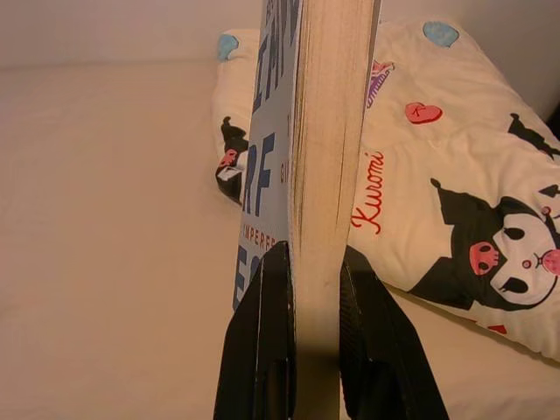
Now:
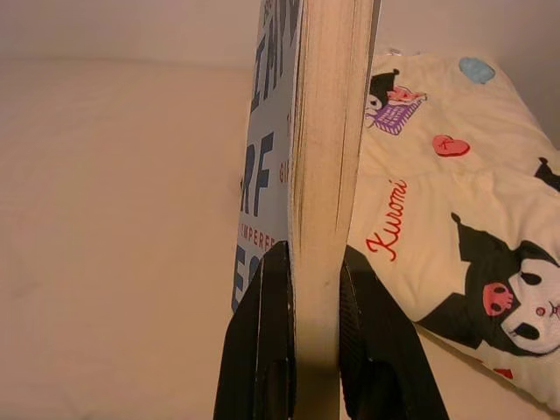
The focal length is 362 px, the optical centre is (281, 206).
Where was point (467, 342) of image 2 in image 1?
[459, 304]
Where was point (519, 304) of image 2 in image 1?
[505, 259]
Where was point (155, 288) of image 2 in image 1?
[139, 293]
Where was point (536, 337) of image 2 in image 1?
[525, 289]
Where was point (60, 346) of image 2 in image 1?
[46, 365]
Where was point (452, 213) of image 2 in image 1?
[432, 179]
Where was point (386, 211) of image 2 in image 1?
[366, 184]
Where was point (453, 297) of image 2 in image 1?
[441, 261]
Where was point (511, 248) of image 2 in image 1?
[492, 206]
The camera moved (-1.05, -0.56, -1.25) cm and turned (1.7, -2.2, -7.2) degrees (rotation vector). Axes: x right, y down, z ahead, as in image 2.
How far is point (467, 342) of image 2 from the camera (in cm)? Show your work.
Same point in image 1: (459, 304)
Lens distortion: small
With the camera's turn undone = (459, 304) rotated by (-1.7, 2.2, 7.2) degrees = (463, 341)
Disparity in x = 463 − 467 = -4 px, too small to triangulate
Depth by eye ≈ 44.8 cm
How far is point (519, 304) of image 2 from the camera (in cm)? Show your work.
Same point in image 1: (505, 259)
Lens distortion: small
With the camera's turn undone = (505, 259) rotated by (-1.7, 2.2, 7.2) degrees = (517, 301)
Disparity in y = 301 − 304 = -3 px, too small to triangulate
Depth by eye ≈ 43.0 cm
